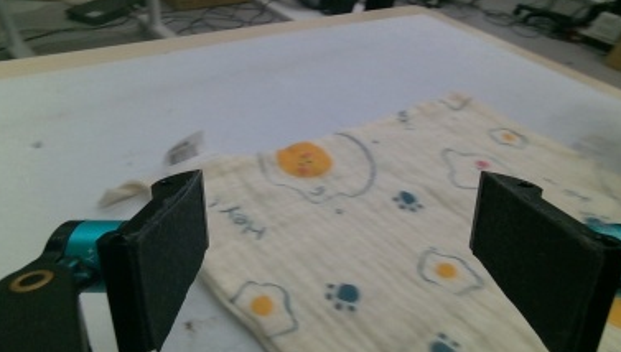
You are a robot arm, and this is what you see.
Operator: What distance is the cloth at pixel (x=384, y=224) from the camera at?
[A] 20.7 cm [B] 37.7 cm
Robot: A
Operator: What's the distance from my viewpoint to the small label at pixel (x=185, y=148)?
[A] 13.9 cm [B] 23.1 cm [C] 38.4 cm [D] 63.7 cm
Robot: B
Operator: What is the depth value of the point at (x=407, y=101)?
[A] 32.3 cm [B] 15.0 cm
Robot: A
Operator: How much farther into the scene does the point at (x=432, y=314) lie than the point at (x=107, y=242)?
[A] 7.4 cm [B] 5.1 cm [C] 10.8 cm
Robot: C
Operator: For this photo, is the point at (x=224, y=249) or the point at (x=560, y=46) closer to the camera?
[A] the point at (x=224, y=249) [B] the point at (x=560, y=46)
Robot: A
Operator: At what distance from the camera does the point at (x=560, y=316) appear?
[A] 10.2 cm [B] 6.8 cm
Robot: B
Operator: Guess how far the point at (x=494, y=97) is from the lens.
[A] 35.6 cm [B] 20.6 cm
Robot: A
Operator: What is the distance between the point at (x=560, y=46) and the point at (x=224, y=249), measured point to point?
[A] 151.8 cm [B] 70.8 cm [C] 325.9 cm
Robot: C
